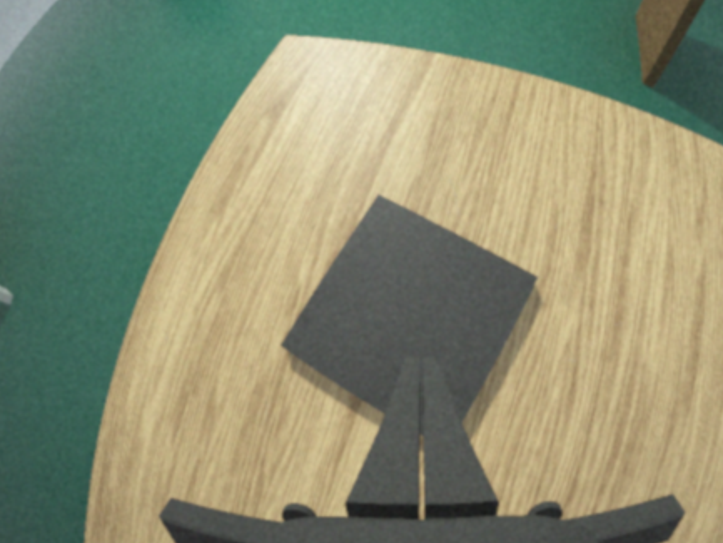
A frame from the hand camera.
Operator: Between point (545, 346) and point (456, 151), which is further from where the shot was taken? Return JSON.
Robot: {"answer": "point (456, 151)"}
Operator: For this image, determine the depth of the tile @ (409, 308). Use meters. Return JSON.
Robot: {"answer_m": 0.176}
Operator: Camera-to-point (122, 37) range in meters? Return JSON.
Robot: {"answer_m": 1.643}
